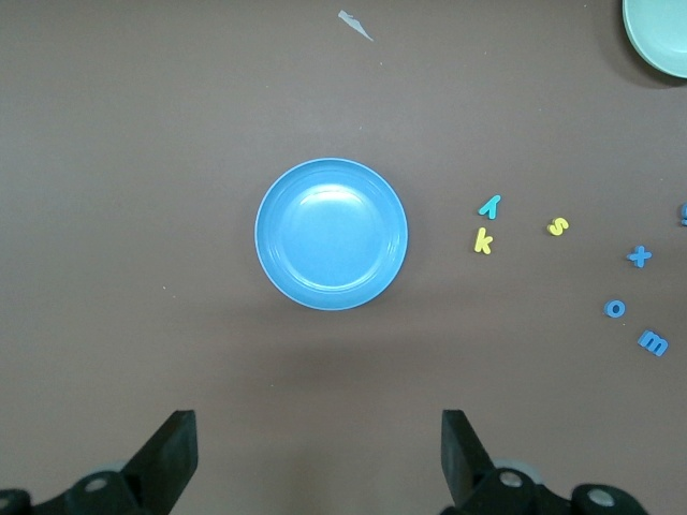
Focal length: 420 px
- range to the blue plate @ [330, 224] from gripper tips (centimetres): 40.6
